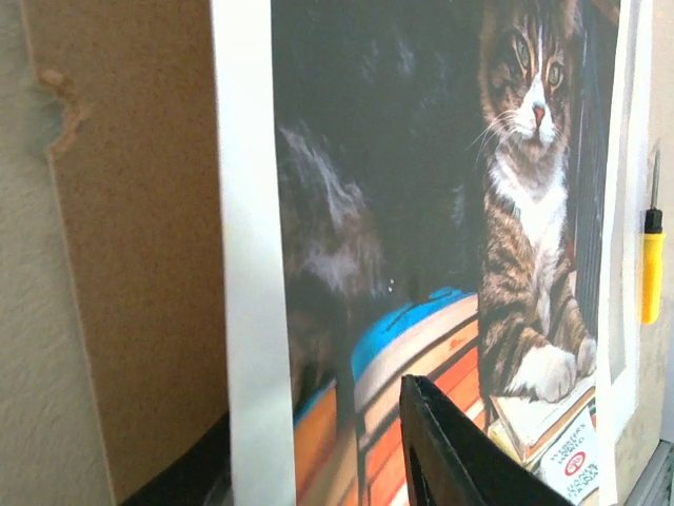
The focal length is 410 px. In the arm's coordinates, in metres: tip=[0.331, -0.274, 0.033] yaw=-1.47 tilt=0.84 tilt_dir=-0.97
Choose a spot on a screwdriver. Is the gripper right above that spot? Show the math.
Screwdriver: pixel (654, 236)
Where the gripper would land: (331, 394)
Offset right in the picture ≈ 0.353 m
Offset up in the picture ≈ 0.026 m
Picture right, in the arm's axes = (cos(yaw), sin(yaw)) = (cos(-1.47), sin(-1.47)) = (0.101, -0.995)
Picture up, in the arm's axes = (-sin(yaw), cos(yaw)) = (0.995, 0.101)
Move = offset right × picture right + offset up × picture up = 0.353 × (0.101, -0.995) + 0.026 × (0.995, 0.101) = (0.062, -0.349) m
Target = tip + move = (0.331, -0.274) + (0.062, -0.349) = (0.393, -0.623) m
Distance to move = √(0.062² + (-0.349)²) = 0.354 m
Lined up (within 0.02 m)? 0.354 ≥ 0.02, so no
